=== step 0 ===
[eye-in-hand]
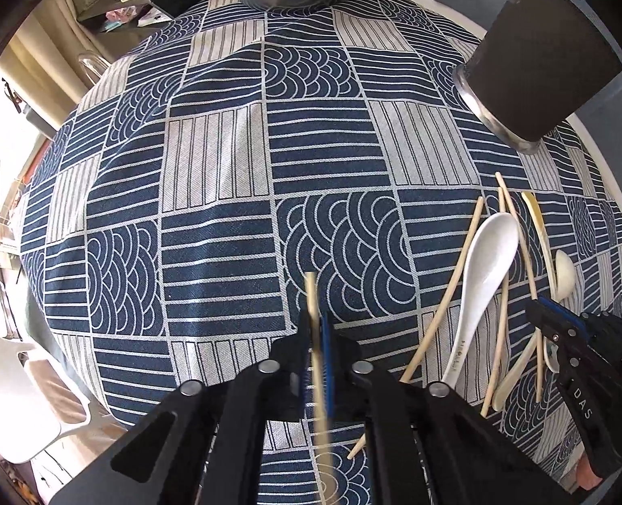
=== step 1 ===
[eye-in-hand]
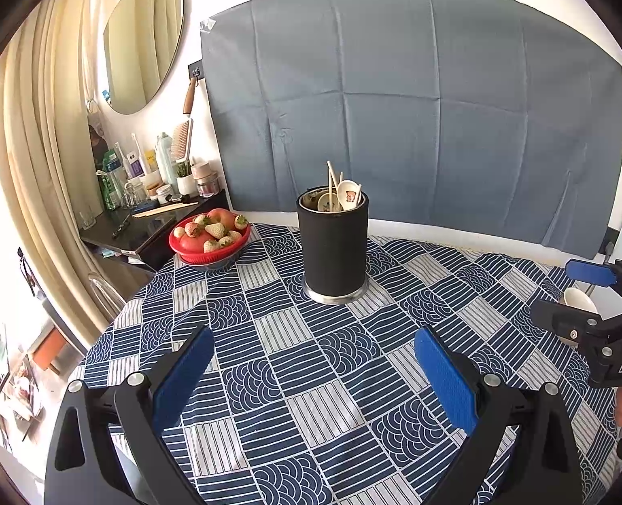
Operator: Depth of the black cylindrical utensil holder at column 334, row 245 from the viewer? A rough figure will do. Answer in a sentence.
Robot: The black cylindrical utensil holder at column 334, row 245 lies at roughly 35cm from the camera.
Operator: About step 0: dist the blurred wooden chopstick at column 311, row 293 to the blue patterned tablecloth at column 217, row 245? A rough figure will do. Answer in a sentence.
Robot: The estimated distance from the blue patterned tablecloth at column 217, row 245 to the blurred wooden chopstick at column 311, row 293 is 6cm.
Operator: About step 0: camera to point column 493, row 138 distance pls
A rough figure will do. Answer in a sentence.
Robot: In camera coordinates, point column 493, row 138 has a depth of 16cm.
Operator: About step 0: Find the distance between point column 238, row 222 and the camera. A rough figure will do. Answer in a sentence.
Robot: Point column 238, row 222 has a depth from the camera of 13cm.
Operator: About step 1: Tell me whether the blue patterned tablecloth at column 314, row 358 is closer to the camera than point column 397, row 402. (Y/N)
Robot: N
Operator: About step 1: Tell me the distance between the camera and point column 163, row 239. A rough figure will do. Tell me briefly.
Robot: The depth of point column 163, row 239 is 54cm.
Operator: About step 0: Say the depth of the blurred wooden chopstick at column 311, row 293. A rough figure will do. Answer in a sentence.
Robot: From where the picture was taken, the blurred wooden chopstick at column 311, row 293 is about 12cm away.
